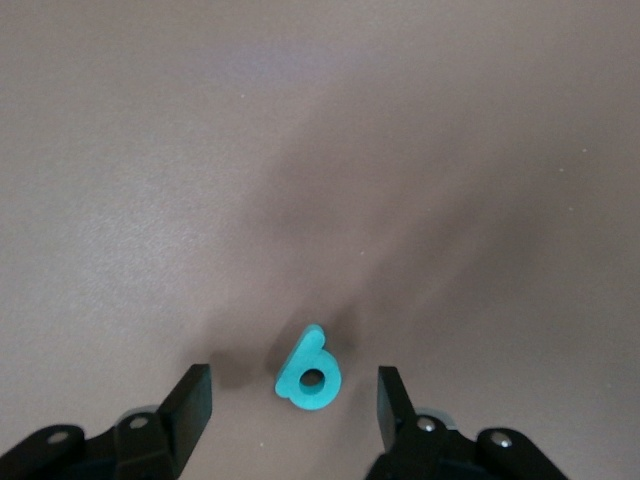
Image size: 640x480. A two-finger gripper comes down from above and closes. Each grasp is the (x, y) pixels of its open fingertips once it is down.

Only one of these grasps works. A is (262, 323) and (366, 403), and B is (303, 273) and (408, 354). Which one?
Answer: A

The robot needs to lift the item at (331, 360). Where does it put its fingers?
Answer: [[268, 339], [361, 392]]

